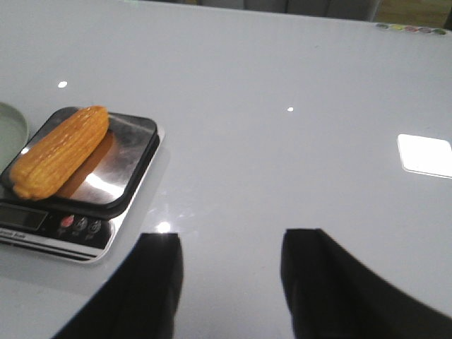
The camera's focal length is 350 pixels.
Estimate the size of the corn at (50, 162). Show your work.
True size ≈ 12.7 cm
Edges: (16, 193), (107, 113)
Apparent size = sqrt((107 - 16)^2 + (193 - 113)^2) = 121 px
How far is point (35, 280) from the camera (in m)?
0.331
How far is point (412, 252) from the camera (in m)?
0.361
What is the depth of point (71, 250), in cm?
32.7
